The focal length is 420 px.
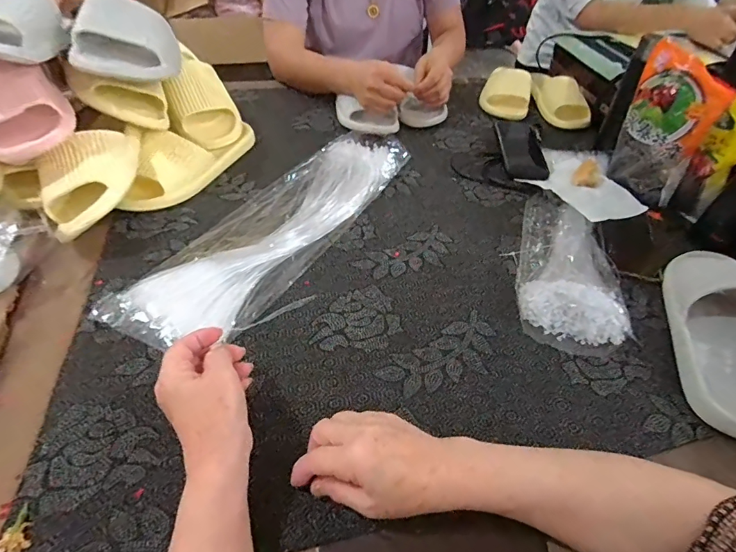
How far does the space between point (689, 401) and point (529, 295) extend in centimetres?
19.6

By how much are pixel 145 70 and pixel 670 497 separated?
0.749 m

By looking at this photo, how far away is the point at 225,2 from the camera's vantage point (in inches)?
80.52

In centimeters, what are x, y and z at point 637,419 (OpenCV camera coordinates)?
(27.6, 14.7, 40.5)

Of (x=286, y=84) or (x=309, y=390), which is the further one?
(x=286, y=84)

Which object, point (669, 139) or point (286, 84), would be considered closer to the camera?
point (669, 139)

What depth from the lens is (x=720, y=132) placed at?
0.531 meters

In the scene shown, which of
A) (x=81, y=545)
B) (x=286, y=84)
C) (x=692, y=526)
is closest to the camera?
(x=692, y=526)

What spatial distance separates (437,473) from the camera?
1.057ft

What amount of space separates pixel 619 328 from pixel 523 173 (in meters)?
0.354

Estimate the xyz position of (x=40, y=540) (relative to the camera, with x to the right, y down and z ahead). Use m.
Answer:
(-0.245, 0.200, 0.354)

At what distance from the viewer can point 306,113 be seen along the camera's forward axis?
0.871 m

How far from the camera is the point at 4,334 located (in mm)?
492

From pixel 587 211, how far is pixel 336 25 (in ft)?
2.395

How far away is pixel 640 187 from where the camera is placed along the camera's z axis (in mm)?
638

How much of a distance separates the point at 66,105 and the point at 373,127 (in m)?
0.444

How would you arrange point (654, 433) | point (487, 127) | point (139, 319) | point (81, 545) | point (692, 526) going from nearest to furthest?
1. point (692, 526)
2. point (81, 545)
3. point (654, 433)
4. point (139, 319)
5. point (487, 127)

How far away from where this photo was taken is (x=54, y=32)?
59.2 cm

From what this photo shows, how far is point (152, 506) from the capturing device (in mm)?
371

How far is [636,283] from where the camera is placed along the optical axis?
52.3 cm

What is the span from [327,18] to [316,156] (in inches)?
17.87

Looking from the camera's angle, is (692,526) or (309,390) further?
(309,390)

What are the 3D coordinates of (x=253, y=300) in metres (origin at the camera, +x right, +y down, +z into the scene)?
(-0.131, 0.028, 0.518)
